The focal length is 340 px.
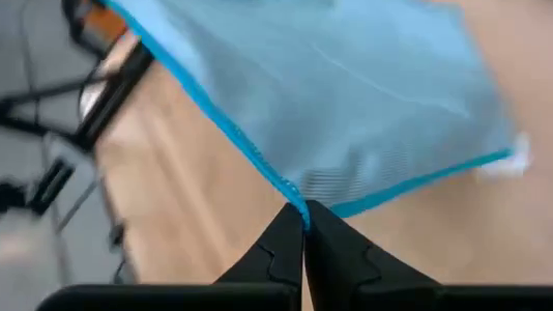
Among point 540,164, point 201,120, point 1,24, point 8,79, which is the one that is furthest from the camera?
point 1,24

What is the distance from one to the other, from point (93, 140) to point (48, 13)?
3.876 metres

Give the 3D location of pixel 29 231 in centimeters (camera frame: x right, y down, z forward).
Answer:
(-212.7, 65.6, 280.2)

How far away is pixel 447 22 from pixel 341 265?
0.433 m

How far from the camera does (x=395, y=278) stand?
60 millimetres

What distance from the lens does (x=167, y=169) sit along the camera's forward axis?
0.644 m

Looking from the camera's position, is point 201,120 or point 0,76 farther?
point 0,76

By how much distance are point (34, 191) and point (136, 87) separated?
409 millimetres

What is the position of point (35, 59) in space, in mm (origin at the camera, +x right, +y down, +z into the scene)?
(-2603, -1034, 3537)

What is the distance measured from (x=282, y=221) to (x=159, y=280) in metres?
0.575

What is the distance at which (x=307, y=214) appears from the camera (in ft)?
0.310

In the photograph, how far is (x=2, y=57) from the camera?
411.9 centimetres

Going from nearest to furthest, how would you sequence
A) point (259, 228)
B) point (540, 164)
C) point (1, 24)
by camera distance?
1. point (540, 164)
2. point (259, 228)
3. point (1, 24)

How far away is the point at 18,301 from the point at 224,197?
3.086 m

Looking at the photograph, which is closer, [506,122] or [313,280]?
[313,280]

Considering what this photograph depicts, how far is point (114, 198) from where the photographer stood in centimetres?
72.1

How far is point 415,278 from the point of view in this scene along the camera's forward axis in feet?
0.199

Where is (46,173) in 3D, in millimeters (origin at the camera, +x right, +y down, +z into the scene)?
(-624, 49, 885)

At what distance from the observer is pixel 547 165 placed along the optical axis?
0.329m

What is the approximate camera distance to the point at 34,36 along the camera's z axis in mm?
3731

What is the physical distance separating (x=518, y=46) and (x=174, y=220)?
55.5 cm

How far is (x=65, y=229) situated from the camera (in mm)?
2488

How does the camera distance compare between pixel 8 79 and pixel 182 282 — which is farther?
pixel 8 79
